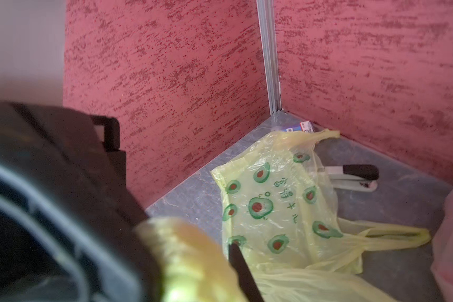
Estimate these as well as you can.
Give the straight-line distance between the avocado-print bag at (288,230) and the tool tip. A rough figure will do.

About 38 centimetres from the avocado-print bag at (288,230).

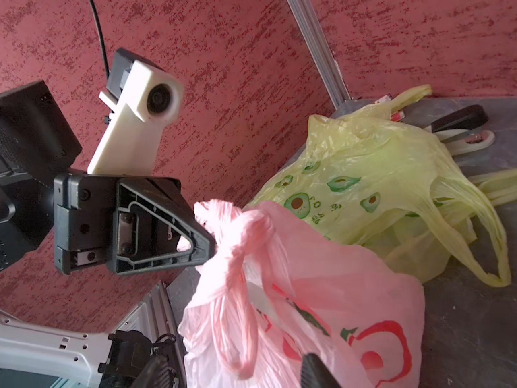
Give the straight-line distance between the yellow bag at (377,187) and the tool tip. A rough figure will do.

About 45 centimetres from the yellow bag at (377,187).

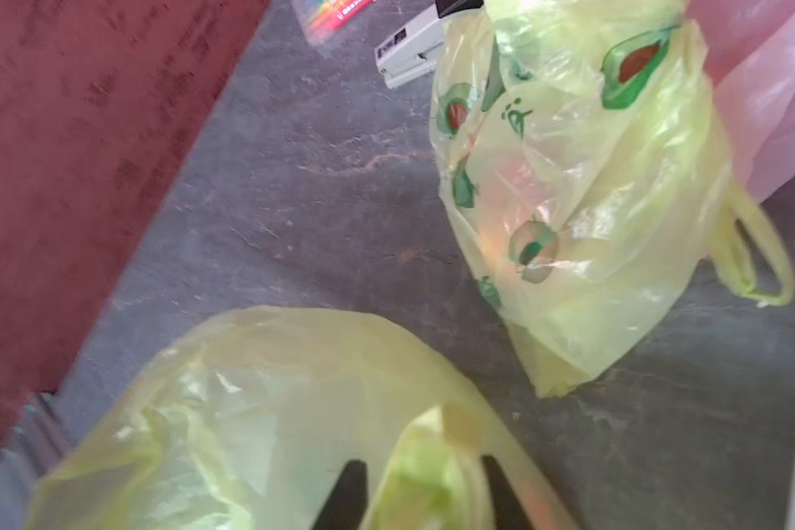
Give the straight-line distance between the bag at (590,191) and the tool tip. A rough figure will do.

About 15 centimetres from the bag at (590,191).

